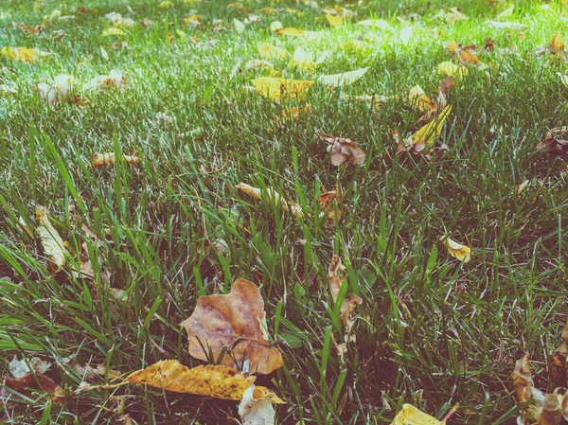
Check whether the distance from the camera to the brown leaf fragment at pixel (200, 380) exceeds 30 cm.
Yes
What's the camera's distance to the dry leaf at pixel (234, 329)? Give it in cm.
Around 49.4 cm
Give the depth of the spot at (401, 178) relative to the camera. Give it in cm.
Around 64.5 cm
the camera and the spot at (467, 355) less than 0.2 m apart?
No
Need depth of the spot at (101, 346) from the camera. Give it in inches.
Around 19.5 in
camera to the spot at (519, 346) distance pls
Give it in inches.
Around 18.5 in
